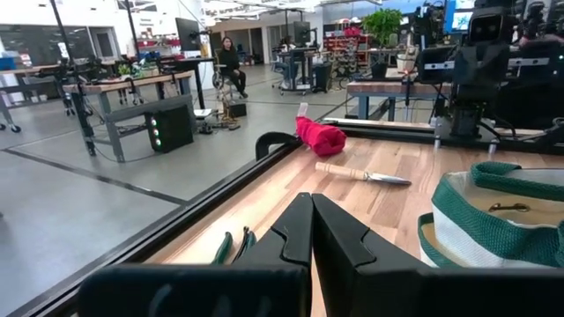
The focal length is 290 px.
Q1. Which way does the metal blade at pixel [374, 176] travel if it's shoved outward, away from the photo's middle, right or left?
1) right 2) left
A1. 1) right

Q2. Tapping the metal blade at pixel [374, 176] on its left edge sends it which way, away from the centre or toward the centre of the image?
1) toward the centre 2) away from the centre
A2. 2) away from the centre

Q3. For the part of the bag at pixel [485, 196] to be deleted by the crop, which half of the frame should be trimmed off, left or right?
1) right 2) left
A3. 1) right

